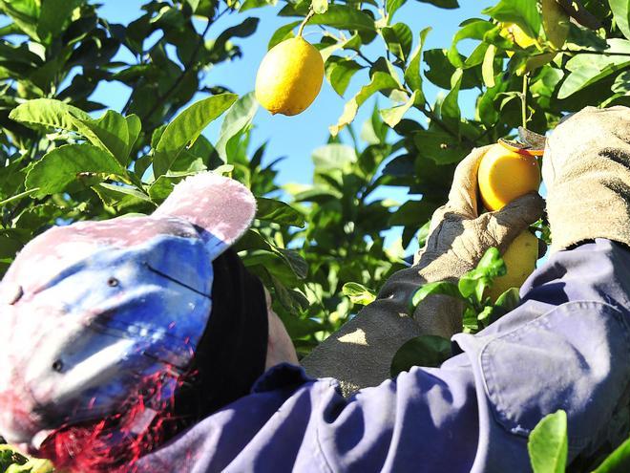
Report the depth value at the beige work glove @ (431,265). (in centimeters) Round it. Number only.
163
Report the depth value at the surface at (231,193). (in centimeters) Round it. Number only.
141
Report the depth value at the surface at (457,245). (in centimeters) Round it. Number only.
163
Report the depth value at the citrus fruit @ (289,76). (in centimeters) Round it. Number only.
175
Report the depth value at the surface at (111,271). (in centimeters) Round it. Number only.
127
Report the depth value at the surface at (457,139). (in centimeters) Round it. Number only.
188
